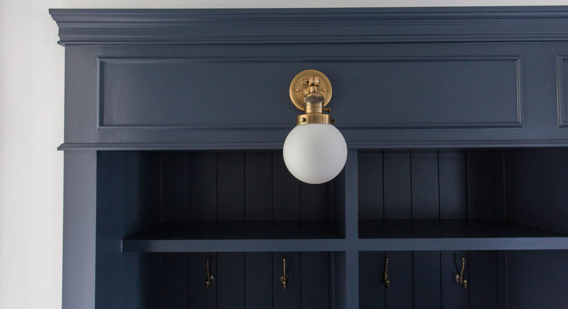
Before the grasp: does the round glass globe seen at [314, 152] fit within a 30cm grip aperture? yes
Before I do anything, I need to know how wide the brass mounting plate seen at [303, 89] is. 11.9cm
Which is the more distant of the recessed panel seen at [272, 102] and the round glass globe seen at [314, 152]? the recessed panel
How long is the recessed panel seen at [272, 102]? 119.2cm
